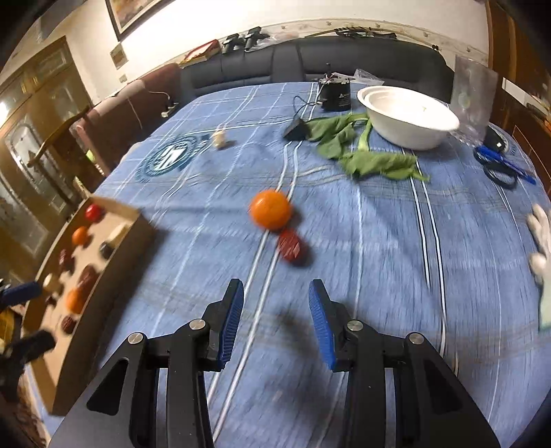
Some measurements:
Q1. If the white bowl at [400, 122] slid sideways at a constant speed, which way, left or right, would get it out of the photo sooner?
A1. right

Q2. If this photo were rotated 90 degrees counterclockwise, would the white bowl at [400, 122] end up nearer the top or bottom?
A2. top

